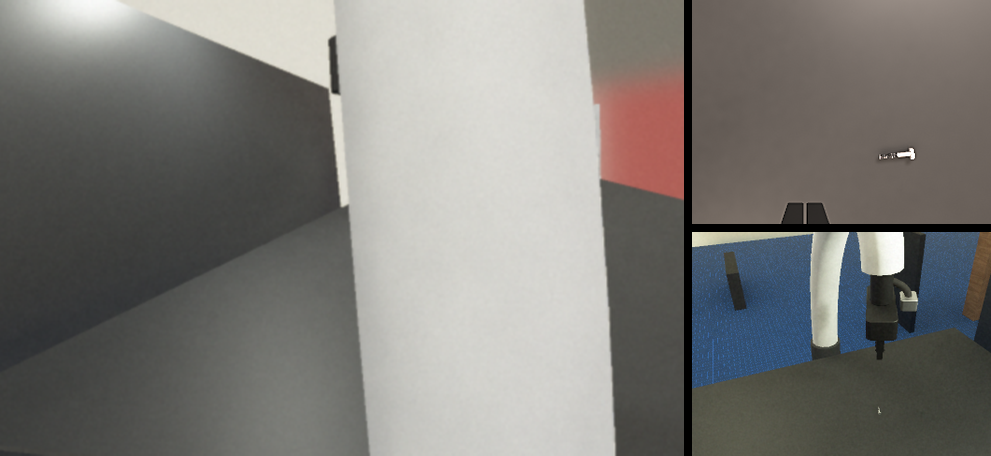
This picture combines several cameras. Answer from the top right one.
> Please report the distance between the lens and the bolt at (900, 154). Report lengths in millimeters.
237 mm
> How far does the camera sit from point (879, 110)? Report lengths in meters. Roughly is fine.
0.24 m
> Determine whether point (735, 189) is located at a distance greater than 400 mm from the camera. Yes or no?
no
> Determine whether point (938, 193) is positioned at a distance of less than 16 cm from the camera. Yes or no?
no
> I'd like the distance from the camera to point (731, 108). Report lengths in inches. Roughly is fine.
9 in
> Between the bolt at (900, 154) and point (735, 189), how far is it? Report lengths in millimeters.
111 mm
